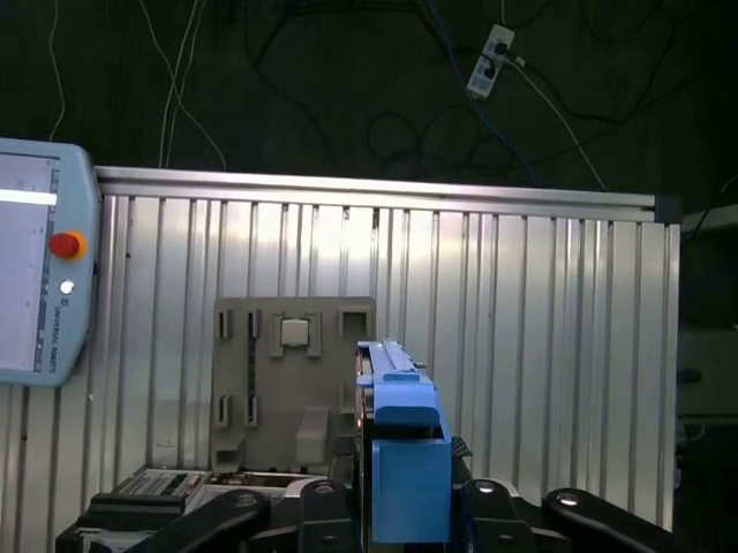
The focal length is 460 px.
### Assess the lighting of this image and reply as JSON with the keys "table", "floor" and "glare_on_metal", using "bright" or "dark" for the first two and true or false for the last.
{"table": "bright", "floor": "dark", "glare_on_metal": true}

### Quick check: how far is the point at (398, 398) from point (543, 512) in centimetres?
4.5 cm

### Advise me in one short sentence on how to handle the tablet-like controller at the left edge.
Hold it by its casing and avoid bumping the red button unless you mean to press it.

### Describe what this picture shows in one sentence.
A black gripper with a bright blue object between its fingers is seen over a ribbed metal table that holds a grey fixture plate and a light blue Universal Robots controller with a red button, with cables and a power strip on the dark floor beyond.

